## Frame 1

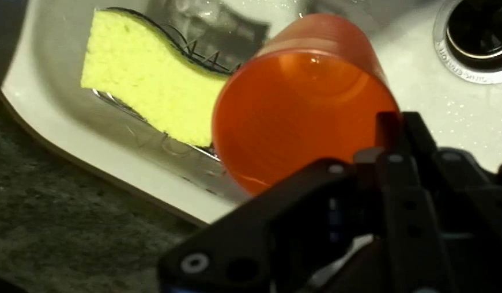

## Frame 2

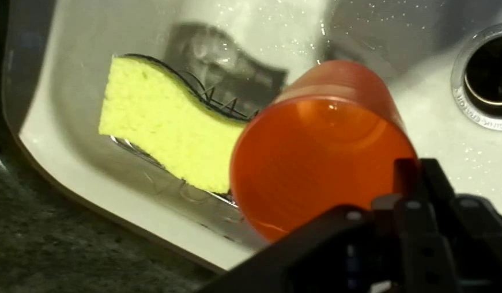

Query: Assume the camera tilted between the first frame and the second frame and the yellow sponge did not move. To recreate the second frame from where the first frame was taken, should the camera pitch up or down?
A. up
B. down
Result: A
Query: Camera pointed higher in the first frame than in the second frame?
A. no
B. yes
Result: A
